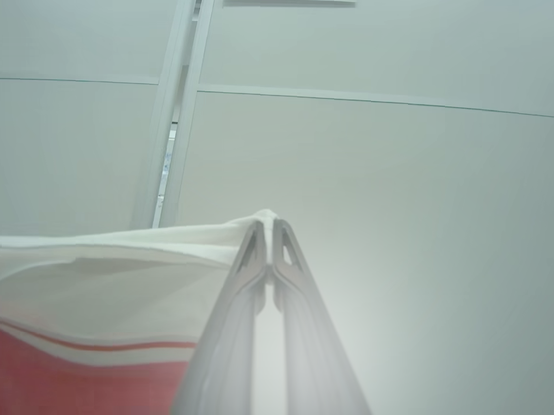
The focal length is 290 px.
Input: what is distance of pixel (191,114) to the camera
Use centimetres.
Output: around 58.4 cm
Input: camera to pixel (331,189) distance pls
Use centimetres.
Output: around 56.5 cm
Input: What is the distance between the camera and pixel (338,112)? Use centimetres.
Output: around 58.8 cm
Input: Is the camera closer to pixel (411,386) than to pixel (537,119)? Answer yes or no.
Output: yes
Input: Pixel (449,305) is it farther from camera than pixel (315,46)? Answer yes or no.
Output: no
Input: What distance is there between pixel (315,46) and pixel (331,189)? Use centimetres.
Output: around 31.5 cm
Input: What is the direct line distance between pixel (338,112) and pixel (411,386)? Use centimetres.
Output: around 50.9 cm
